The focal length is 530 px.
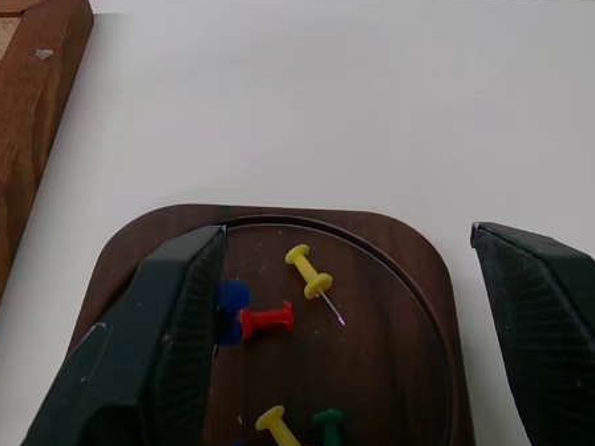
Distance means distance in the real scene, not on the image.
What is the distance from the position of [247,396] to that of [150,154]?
88mm

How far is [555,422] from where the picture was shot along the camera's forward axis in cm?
7.5

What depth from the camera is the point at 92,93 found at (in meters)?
0.187

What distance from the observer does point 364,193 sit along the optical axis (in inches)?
6.53

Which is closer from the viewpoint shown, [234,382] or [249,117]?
[234,382]

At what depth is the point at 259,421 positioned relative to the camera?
4.56 inches

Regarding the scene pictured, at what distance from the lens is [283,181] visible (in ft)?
0.549

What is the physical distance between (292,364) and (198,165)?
0.248ft

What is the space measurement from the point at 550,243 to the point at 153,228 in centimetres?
9.7

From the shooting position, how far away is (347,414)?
11.8 cm

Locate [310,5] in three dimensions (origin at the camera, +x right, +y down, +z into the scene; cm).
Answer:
(0.6, -9.7, 22.8)

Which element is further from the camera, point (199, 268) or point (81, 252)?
point (81, 252)

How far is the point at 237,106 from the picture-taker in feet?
0.617

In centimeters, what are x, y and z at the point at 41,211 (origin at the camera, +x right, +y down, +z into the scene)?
(-7.6, -0.3, 15.5)

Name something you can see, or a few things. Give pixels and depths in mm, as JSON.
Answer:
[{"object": "tray", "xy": [405, 274], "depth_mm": 136}]

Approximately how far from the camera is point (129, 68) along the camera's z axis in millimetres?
197

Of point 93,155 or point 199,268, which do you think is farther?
point 93,155

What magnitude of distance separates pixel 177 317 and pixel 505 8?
227mm
